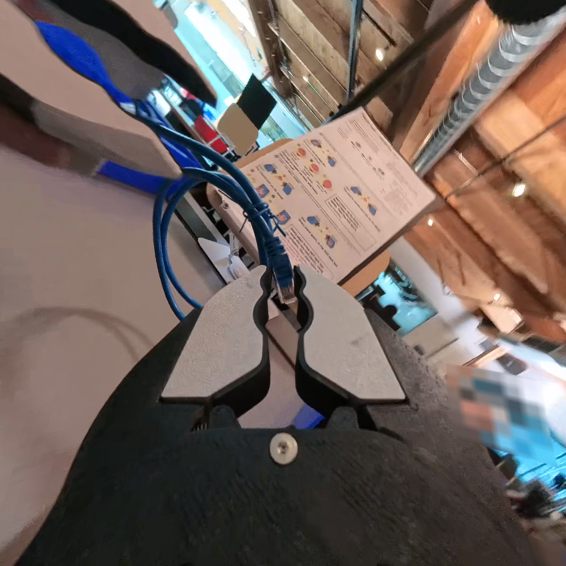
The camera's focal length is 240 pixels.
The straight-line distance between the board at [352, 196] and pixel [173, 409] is 0.51 meters.
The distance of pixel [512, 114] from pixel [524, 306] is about 3.85 meters.
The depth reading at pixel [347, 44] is 4.03 meters.
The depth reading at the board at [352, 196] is 0.49 meters.
